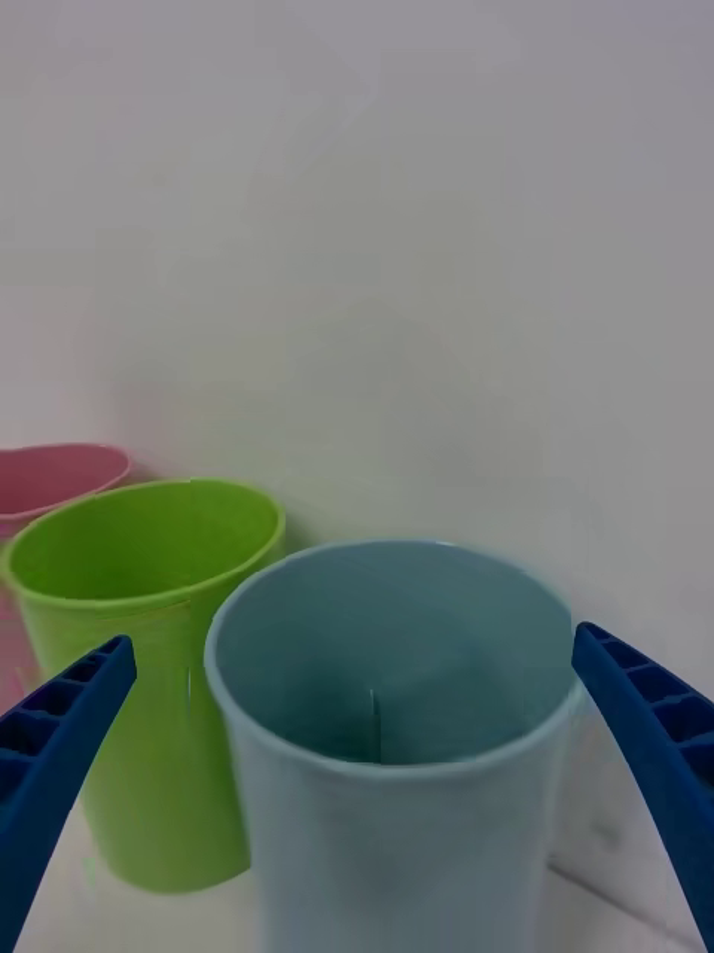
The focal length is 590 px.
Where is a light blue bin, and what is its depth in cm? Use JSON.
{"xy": [393, 804], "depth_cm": 19.4}
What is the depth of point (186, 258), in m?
0.397
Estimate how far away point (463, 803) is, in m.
0.196
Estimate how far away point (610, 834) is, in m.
0.345
